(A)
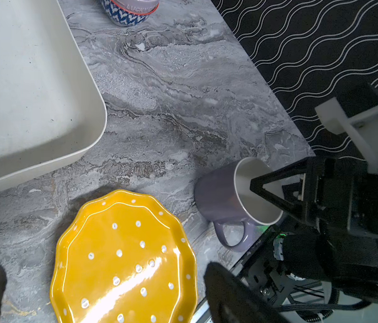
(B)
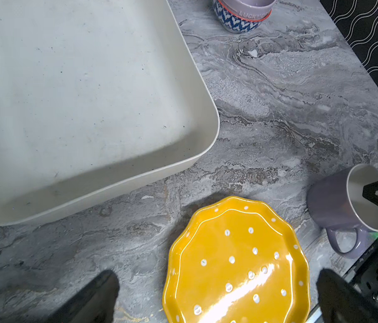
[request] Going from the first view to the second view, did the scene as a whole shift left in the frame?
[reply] No.
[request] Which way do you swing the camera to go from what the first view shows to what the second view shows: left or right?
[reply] Left.
